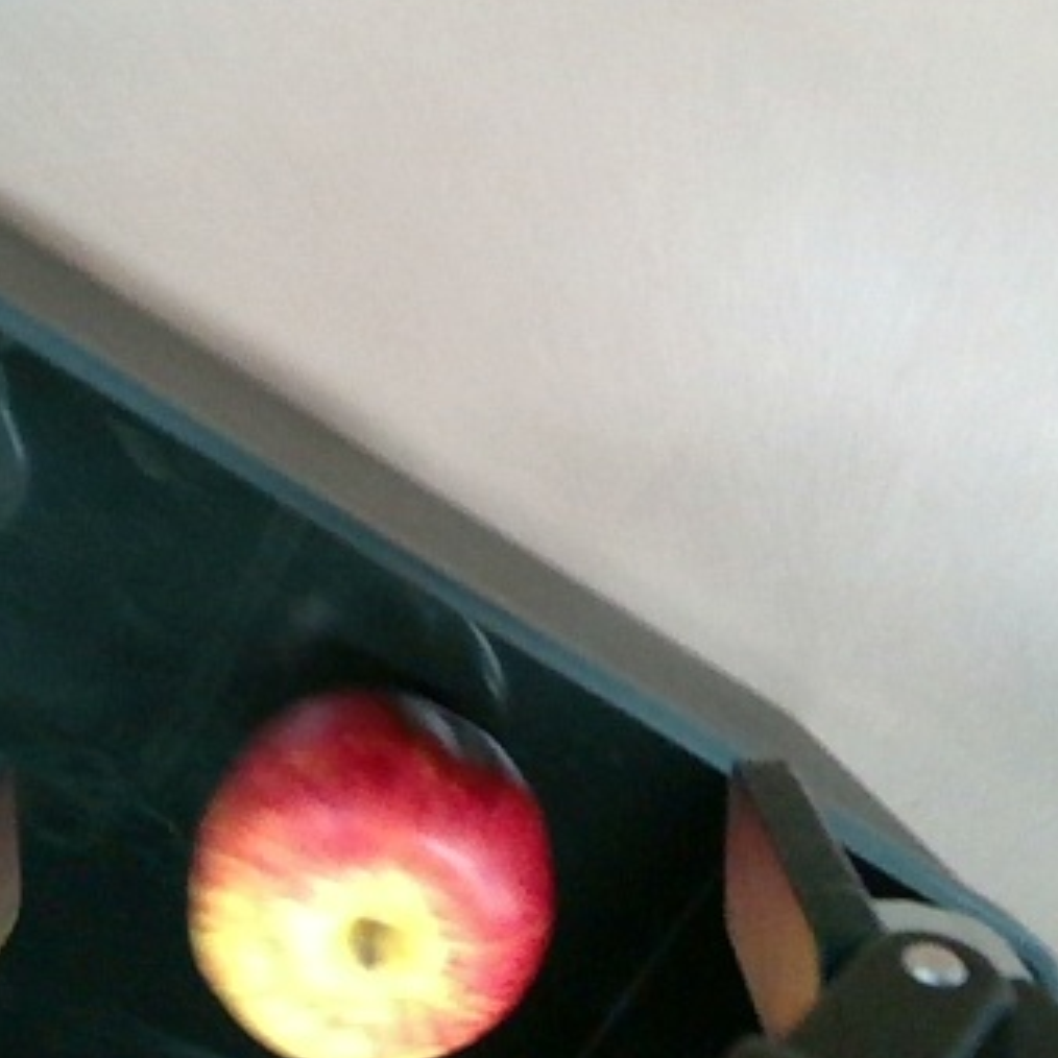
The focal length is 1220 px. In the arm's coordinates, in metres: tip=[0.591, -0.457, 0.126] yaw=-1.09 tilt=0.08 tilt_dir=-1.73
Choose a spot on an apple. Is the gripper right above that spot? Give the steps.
Apple: pixel (374, 884)
Going straight down, the gripper lands at: (373, 561)
Offset right in the image ≈ -0.001 m
Offset up in the image ≈ -0.047 m
Image right, in the arm's axes = (cos(yaw), sin(yaw)) = (cos(-1.09), sin(-1.09)) = (0.462, -0.887)
Image up, in the arm's axes = (-sin(yaw), cos(yaw)) = (0.887, 0.462)
Move = offset right × image right + offset up × image up = -0.001 × (0.462, -0.887) + (-0.047) × (0.887, 0.462) = (-0.042, -0.021) m
Target = tip + move = (0.591, -0.457) + (-0.042, -0.021) = (0.549, -0.478) m
Length of the move = √((-0.042)² + (-0.021)²) = 0.047 m
Lined up (within 0.02 m)? 0.047 ≥ 0.02, so no
